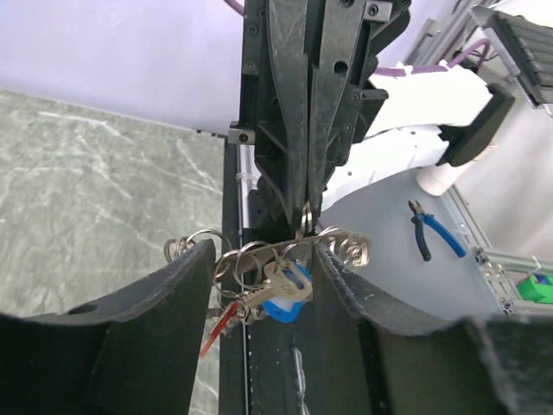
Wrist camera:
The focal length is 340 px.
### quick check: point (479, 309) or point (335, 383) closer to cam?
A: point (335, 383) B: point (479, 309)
A

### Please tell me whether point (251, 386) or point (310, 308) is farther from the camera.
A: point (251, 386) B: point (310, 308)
B

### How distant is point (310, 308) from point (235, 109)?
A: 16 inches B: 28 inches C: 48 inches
A

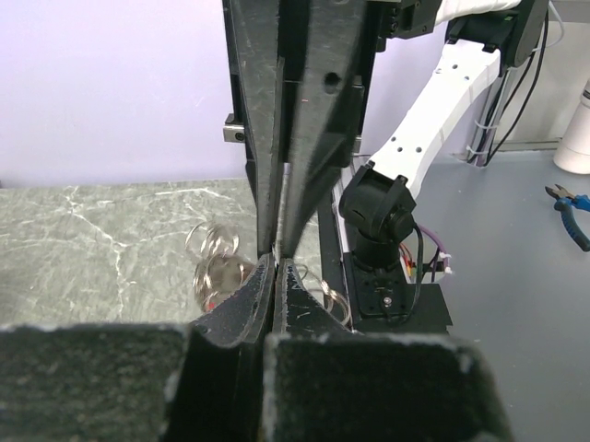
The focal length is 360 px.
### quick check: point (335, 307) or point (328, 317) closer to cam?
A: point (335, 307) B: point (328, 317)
B

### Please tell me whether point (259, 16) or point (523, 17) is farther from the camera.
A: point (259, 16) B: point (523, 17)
B

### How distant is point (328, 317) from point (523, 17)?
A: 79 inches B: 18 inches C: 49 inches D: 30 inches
B

